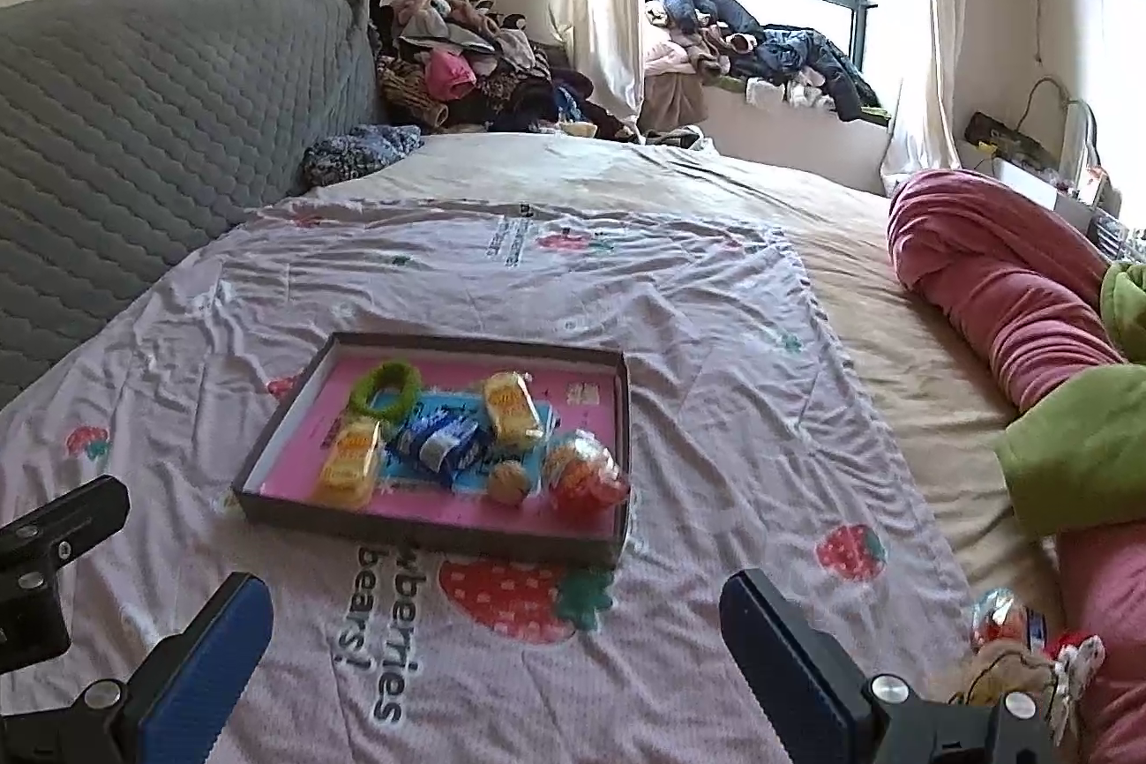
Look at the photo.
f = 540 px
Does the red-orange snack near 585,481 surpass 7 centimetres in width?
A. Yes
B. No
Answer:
B
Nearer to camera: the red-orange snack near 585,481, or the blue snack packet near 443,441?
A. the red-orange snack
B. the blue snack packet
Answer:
A
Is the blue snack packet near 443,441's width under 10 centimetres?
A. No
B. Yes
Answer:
B
